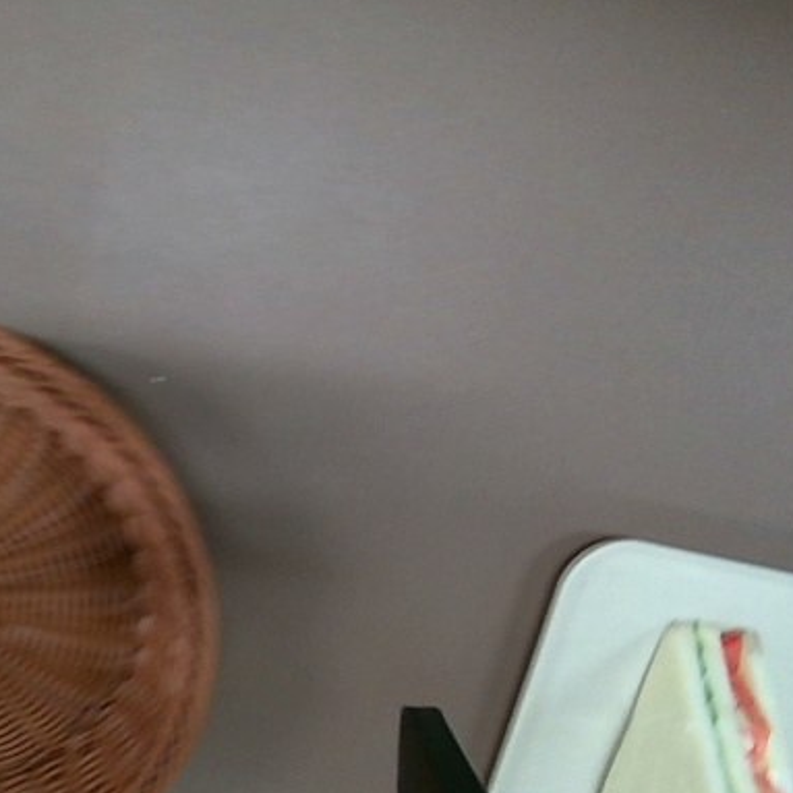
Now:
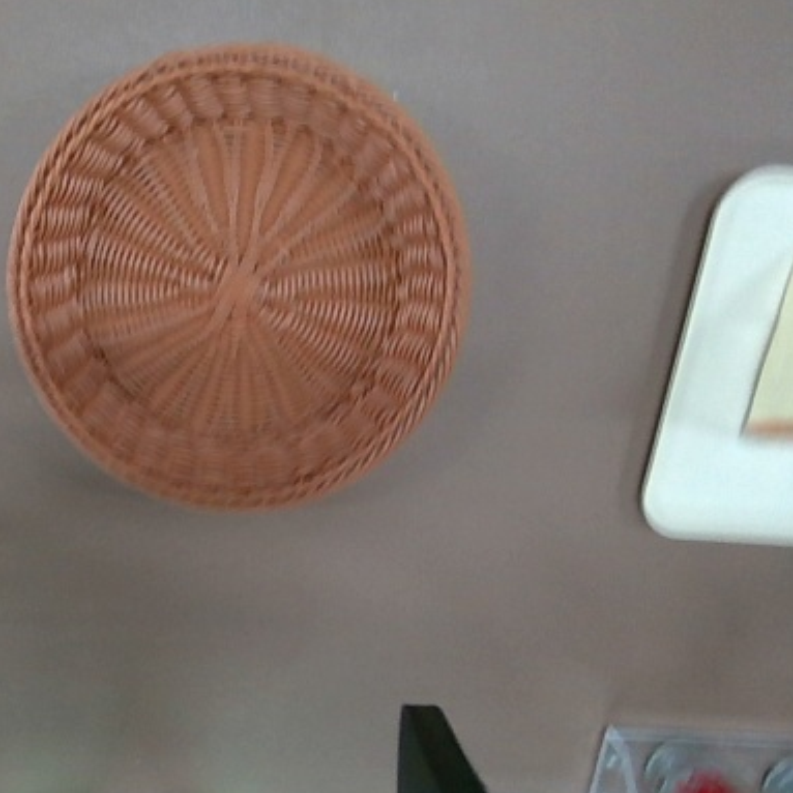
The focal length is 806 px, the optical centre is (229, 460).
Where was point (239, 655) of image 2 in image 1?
out of view
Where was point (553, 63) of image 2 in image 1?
[368, 366]
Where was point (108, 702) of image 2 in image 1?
out of view
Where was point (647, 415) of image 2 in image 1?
out of view
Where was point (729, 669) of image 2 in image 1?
out of view
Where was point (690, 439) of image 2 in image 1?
out of view
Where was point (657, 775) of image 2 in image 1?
out of view
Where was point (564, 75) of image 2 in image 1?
[381, 383]
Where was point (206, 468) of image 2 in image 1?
out of view
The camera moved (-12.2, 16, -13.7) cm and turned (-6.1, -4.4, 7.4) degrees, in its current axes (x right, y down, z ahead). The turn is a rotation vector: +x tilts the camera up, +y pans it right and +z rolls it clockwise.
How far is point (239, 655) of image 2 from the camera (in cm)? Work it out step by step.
In image 1: out of view, so can't triangulate
Estimated depth: about 66.4 cm
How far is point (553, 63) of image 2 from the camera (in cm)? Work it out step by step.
In image 1: (368, 366)
Lens distortion: small
Corrected for the turn = (368, 366) rotated by (6.1, 4.4, -7.4) degrees = (417, 254)
Parallax in y = 254 - 63 = 191 px
Pixels from centre = 254 - 460 = -206 px
Depth = (focal length * move down - pixels from centre * move ahead) / parallax = (806 * 16 - (-206) * (-13.7)) / 191 = (12896 - 2822.2) / 191 = 10073.8 / 191 = 52.7 cm
